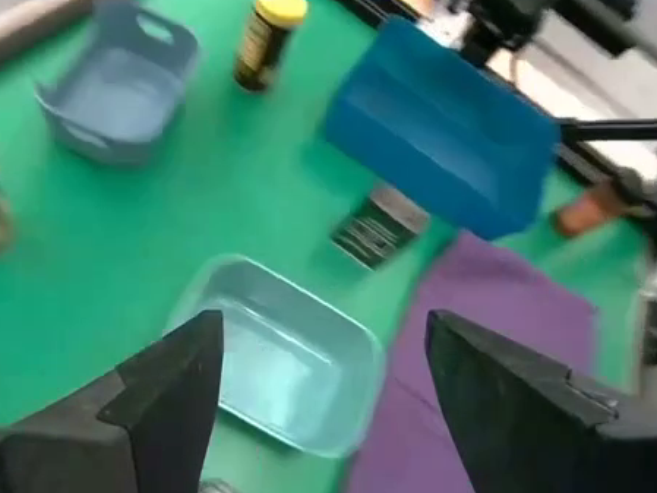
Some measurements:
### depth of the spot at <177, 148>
Maybe 17.8 in.

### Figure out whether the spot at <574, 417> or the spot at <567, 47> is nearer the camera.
The spot at <574, 417> is nearer.

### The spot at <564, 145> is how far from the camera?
It's roughly 27.7 in from the lens.

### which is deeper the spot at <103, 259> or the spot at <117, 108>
The spot at <117, 108> is farther.

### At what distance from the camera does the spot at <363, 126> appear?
I'd estimate 19.7 in.

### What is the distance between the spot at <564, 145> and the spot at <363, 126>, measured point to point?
Somewhere around 14.1 in.

